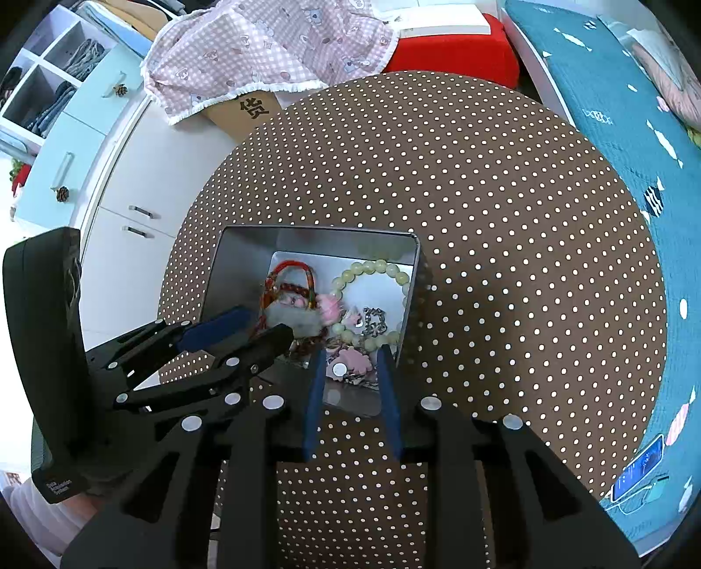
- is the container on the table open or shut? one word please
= open
- Give the depth of the round brown polka-dot table at (504, 218) relative to the camera. In inches, please. Number only.
= 6.6
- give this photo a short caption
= grippers over a tin of jewelry
- Need the closer of the silver metal tin at (236, 258) and the spot at (164, 111) to the camera.
= silver metal tin at (236, 258)
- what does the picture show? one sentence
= black grippers are reaching toward an open metal tin of bracelets and trinkets on a round brown table with white dots, with a bed and some drawers nearby.
- Looking at this photo, what's the depth of the spot at (551, 118), in inches? Number only.
= 6.3
